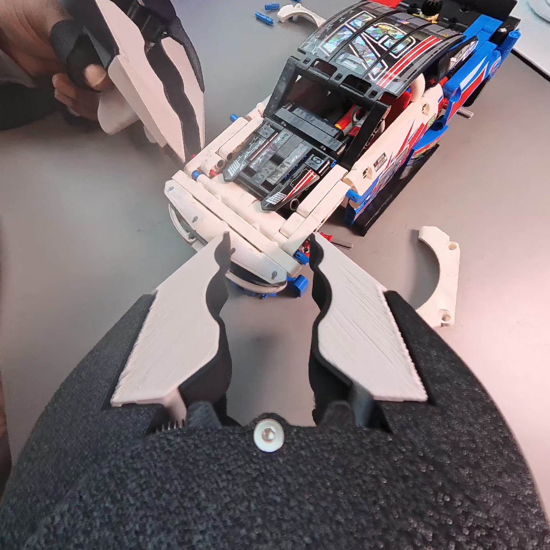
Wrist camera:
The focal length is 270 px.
| distance camera to the spot at (369, 107) | 15 cm |
| more distant: the spot at (516, 79) or the spot at (408, 160) | the spot at (516, 79) |
| the spot at (484, 84) distance from viewpoint | 19 cm |
| the spot at (95, 313) depth (from camera) | 19 cm |
| point-to-point distance the spot at (538, 239)–the spot at (484, 84) | 12 cm |
| the spot at (95, 313) → the spot at (532, 299) length | 29 cm |
